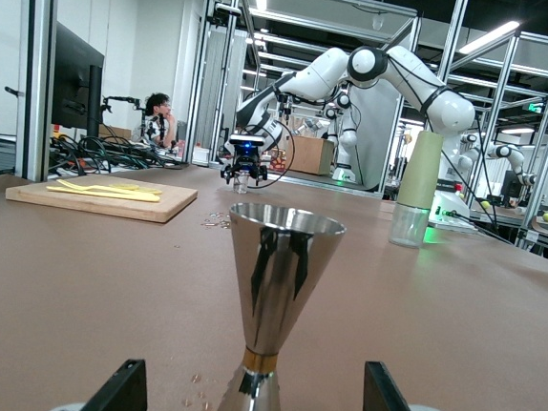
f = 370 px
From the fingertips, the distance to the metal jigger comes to 2.7in.
